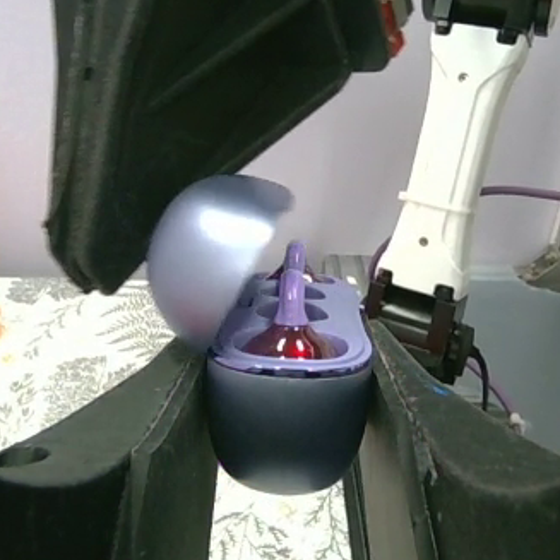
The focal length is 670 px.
The distance from the camera to the lid near x=209, y=242 is 102mm.
The lid near x=209, y=242 is approximately 17mm in width.
